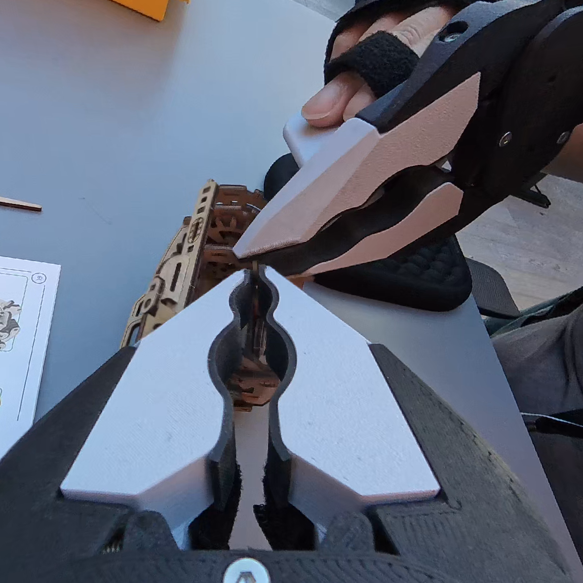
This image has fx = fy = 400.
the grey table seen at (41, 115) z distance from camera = 9.6 inches
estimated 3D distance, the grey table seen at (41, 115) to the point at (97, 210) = 3.1 inches
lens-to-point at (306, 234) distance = 5.8 inches
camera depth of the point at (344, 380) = 3.4 inches
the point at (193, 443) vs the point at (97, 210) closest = the point at (193, 443)
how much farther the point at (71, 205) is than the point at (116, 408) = 5.6 inches
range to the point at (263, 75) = 16.0 inches
